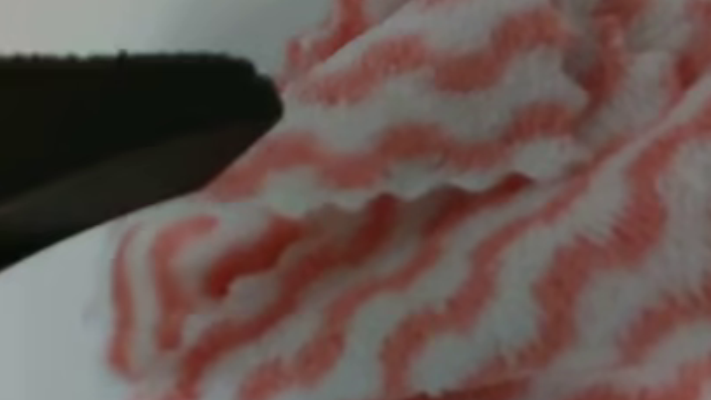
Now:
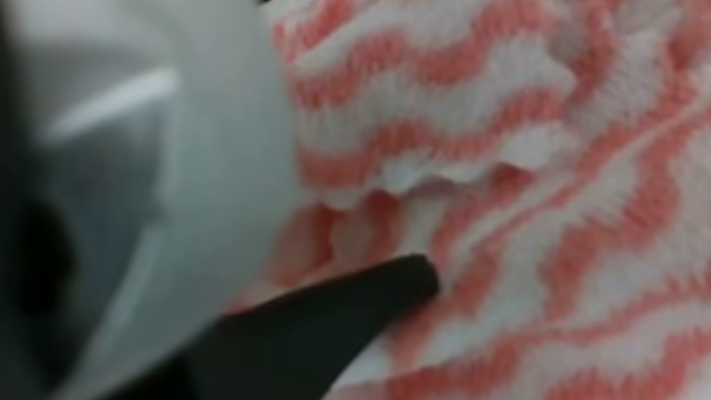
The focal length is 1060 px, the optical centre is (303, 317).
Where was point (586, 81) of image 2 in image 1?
[595, 97]
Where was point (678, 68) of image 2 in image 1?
[685, 86]
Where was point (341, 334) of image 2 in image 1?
moved
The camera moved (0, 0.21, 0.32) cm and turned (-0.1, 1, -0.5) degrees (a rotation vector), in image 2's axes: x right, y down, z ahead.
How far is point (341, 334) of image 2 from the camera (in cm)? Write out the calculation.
Same point in image 1: it moved, so can't triangulate
Depth by eye ≈ 14.5 cm
